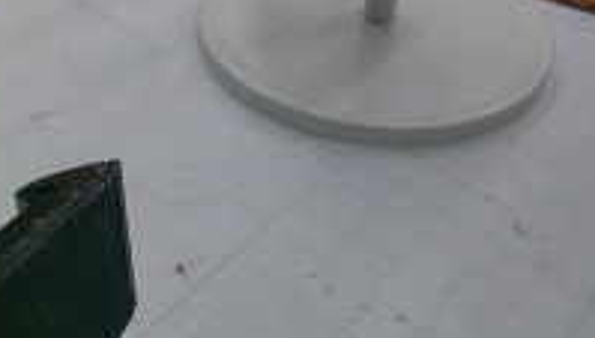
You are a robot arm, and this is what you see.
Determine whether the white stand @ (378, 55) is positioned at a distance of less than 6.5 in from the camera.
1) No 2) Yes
1
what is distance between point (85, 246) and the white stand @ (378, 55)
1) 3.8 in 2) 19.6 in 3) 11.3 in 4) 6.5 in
3
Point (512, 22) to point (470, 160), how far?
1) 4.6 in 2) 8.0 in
1
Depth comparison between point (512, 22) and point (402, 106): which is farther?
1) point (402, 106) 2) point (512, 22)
2
